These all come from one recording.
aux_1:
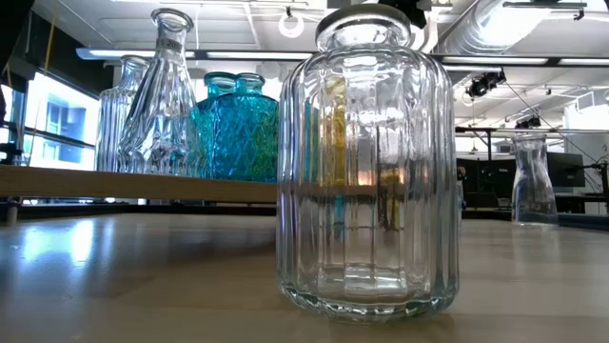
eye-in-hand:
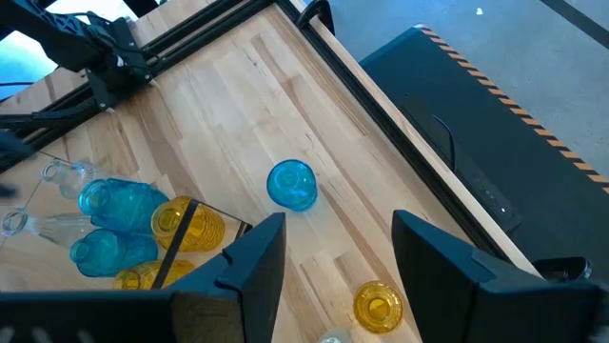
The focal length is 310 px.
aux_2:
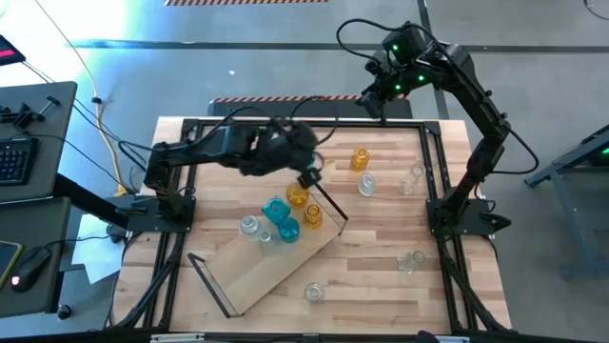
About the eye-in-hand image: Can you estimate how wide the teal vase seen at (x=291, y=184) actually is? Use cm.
7.0 cm
